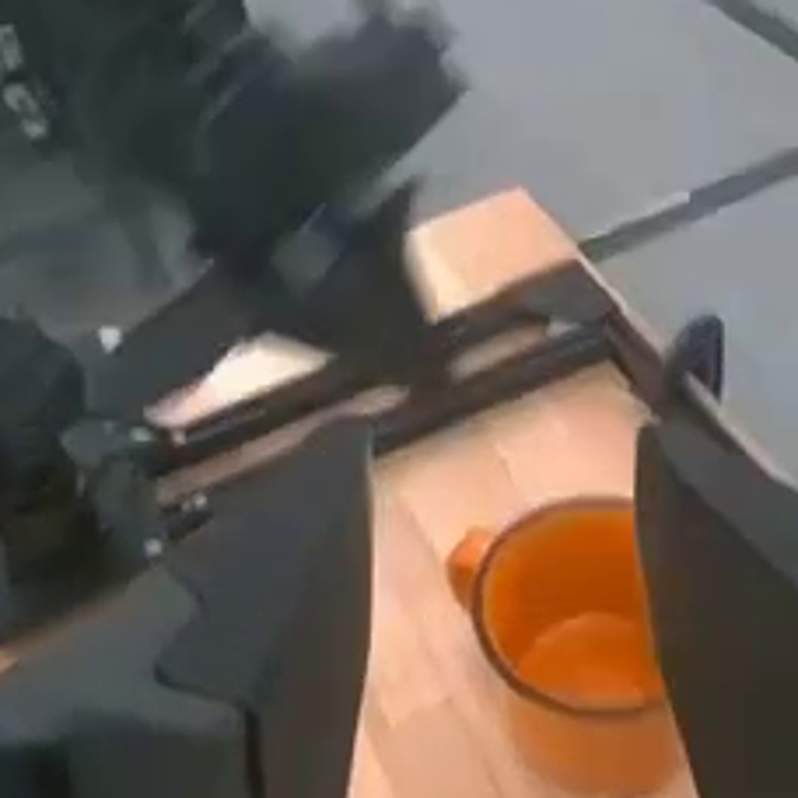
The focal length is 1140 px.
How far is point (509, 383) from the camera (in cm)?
74.3
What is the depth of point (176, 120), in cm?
36.8
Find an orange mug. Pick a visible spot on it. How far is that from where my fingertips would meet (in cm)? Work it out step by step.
Where the fingertips would meet: at (519, 496), depth: about 10.9 cm
Orange mug: at (544, 579), depth: about 57.8 cm
Ahead = object depth - fingertip depth = 57.8 - 10.9 = 46.9 cm
Right of the fingertips: about 5.8 cm
Down from the fingertips: about 12.2 cm
Straight-line distance = sqrt(ahead^2 + right^2 + down^2) = sqrt(46.9^2 + 5.8^2 + 12.2^2) = 48.8 cm
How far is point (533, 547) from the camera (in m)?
0.564
